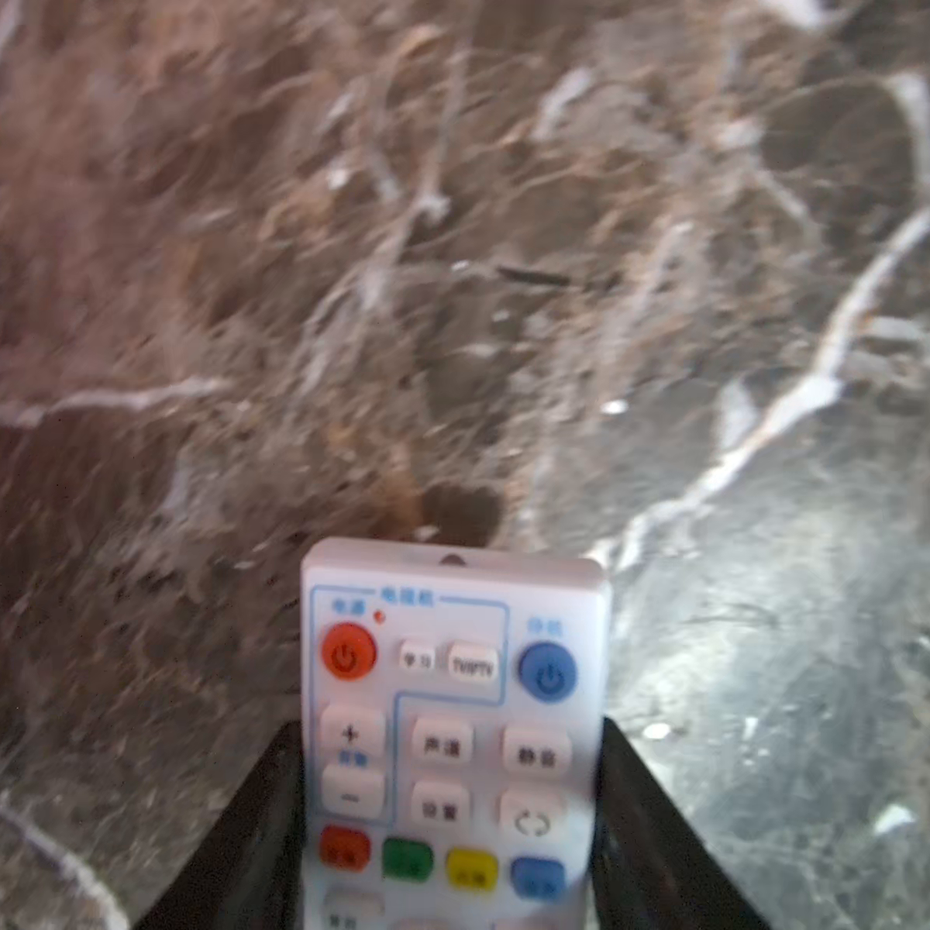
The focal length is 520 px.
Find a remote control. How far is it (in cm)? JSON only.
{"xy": [453, 684], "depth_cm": 8.0}
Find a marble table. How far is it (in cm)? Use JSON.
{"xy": [120, 322], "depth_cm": 11.0}
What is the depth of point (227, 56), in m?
0.104
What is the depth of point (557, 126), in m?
0.103
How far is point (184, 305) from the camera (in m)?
0.109
